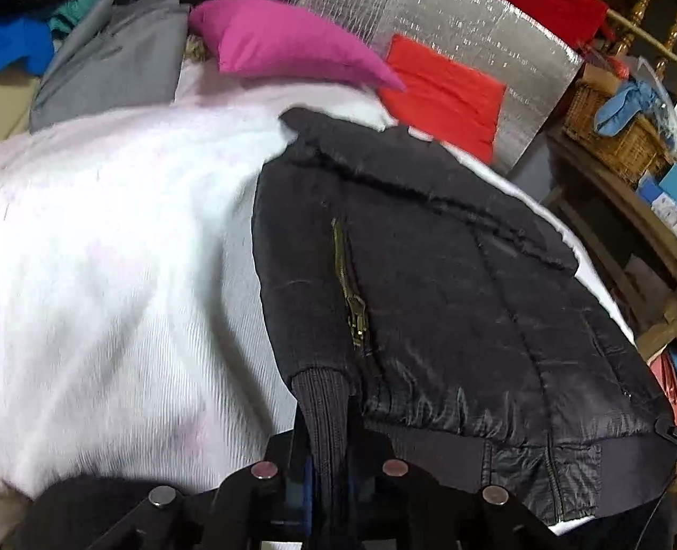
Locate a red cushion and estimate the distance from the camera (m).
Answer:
[445, 95], 0.851 m

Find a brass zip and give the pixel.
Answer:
[352, 297]

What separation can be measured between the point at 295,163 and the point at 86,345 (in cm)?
26.1

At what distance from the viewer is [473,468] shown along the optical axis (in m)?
0.163

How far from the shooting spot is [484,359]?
0.220 metres

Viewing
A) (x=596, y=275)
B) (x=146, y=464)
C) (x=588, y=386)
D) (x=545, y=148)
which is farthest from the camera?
(x=545, y=148)

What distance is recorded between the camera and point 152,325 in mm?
168

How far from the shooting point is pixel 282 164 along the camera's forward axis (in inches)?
12.26

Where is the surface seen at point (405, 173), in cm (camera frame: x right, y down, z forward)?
(8.1, -12.4, 38.0)

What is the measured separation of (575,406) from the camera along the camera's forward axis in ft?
0.692

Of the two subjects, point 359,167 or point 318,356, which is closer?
point 318,356

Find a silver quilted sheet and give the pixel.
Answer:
(456, 15)

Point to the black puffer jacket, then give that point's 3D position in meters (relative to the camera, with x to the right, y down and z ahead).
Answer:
(456, 297), at (0.099, 0.017, 0.263)

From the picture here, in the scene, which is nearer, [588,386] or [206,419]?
[206,419]

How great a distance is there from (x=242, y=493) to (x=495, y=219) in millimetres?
435

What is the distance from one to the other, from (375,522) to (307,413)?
0.049 meters

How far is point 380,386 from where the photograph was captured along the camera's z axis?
0.562 ft

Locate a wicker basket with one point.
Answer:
(616, 132)

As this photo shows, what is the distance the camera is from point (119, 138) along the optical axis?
308 millimetres

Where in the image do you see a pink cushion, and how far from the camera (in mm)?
(285, 44), 437 mm

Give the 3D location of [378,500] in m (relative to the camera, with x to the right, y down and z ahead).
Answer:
(0.011, 0.055, 0.067)

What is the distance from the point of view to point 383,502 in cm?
6.6

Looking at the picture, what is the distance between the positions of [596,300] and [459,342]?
384 mm
